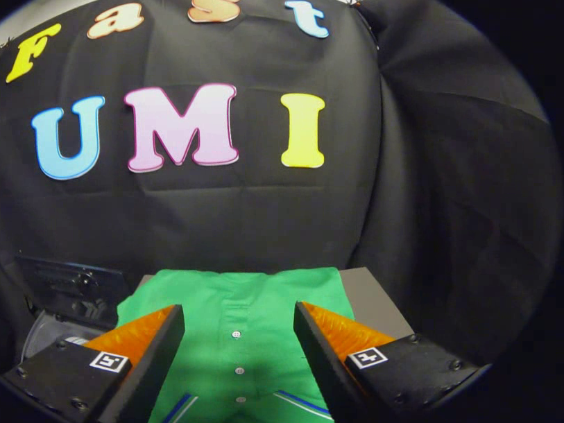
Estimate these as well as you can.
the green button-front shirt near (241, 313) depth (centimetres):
24.5
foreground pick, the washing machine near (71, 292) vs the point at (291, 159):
washing machine near (71, 292)
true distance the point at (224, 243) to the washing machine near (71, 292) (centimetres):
54.9
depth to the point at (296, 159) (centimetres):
77.1
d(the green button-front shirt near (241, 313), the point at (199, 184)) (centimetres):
55.5
